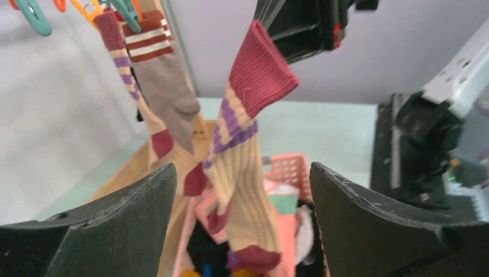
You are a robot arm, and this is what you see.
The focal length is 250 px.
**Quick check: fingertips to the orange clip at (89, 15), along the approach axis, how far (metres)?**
0.221 metres

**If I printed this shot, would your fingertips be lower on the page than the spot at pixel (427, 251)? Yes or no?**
no

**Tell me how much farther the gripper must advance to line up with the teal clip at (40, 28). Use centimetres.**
17.2 centimetres

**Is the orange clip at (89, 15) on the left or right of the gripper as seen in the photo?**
left

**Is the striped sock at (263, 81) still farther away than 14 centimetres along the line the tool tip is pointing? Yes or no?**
no

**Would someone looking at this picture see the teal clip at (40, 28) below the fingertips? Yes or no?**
no

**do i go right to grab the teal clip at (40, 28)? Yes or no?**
no

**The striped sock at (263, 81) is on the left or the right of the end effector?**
right

